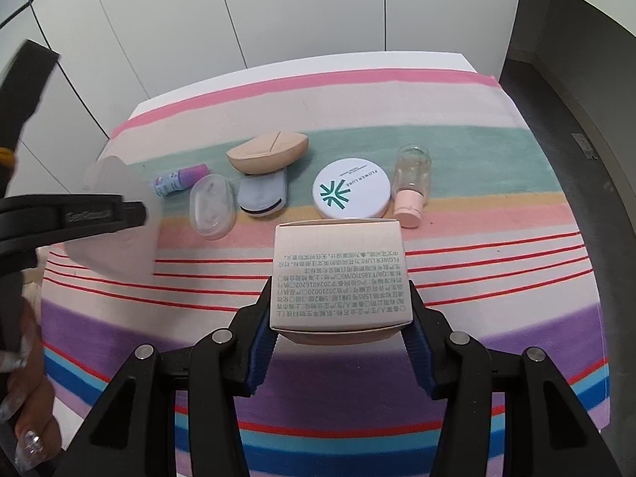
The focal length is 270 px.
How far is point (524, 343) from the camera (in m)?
0.13
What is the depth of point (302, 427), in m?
0.12
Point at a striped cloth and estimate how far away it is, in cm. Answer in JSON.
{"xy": [340, 426], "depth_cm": 12.5}
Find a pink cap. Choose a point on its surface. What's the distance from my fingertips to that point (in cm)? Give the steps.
Where the fingertips would meet: pixel (339, 290), depth: about 12.9 cm
Pink cap: pixel (408, 200), depth: about 18.0 cm
Forward = object depth - fingertip depth = 18.0 - 12.9 = 5.1 cm
Right of the fingertips: about 4.7 cm
Down from the fingertips: about -4.6 cm
Total distance = sqrt(forward^2 + right^2 + down^2) = sqrt(5.1^2 + 4.7^2 + (-4.6)^2) = 8.3 cm
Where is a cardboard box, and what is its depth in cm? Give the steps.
Pixel: (340, 274)
Edge pixels: (271, 284), (406, 279)
Span in pixels = sqrt((406 - 271)^2 + (284 - 279)^2) = 135 px
Physical span: about 4.8 cm
Distance from the camera = focal length * physical span / span in pixels = 270 * 4.8 / 135 = 9.6 cm
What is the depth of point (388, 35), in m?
0.69
